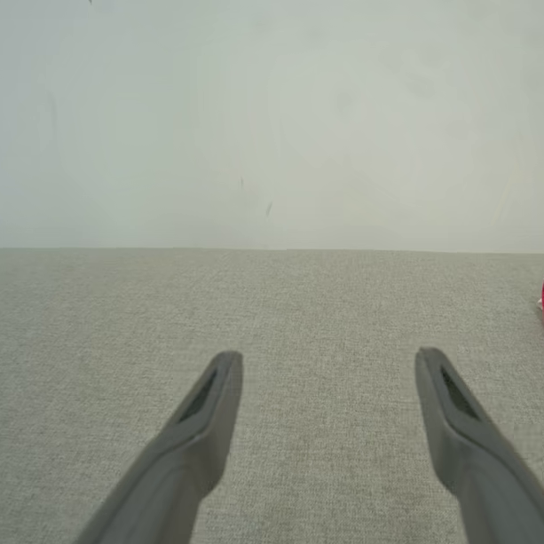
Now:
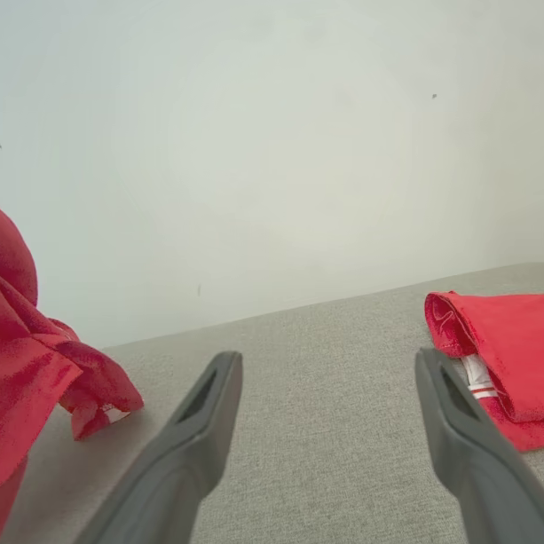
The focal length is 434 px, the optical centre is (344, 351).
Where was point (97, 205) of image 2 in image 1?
[181, 88]
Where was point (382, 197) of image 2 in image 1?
[497, 147]
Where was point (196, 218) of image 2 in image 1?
[285, 127]
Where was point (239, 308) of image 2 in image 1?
[307, 238]
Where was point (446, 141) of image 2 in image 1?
out of view
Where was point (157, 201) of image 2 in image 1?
[247, 98]
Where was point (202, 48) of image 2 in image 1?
out of view
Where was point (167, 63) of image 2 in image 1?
out of view
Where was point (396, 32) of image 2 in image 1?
out of view
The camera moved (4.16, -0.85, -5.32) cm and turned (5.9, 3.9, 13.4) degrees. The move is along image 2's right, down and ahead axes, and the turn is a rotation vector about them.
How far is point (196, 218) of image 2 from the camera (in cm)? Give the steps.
Match in image 1: (285, 127)
Lens distortion: small
Without the rotation = (285, 127) rotated by (-5.9, -3.9, -13.4) degrees = (214, 200)
Disparity in x = 214 − 196 = 18 px
Pixels from centre = 214 − 344 = -130 px
Depth = (focal length × move right − pixels from centre × move ahead) ÷ disparity = (434 × 4.16 − (-130) × (-5.32)) ÷ 18 = (1805.44 − 691.6) ÷ 18 = 1113.84 ÷ 18 = 61.9 cm
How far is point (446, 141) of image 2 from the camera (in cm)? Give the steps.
Match in image 1: out of view, so can't triangulate
Depth by eye ≈ 60.3 cm
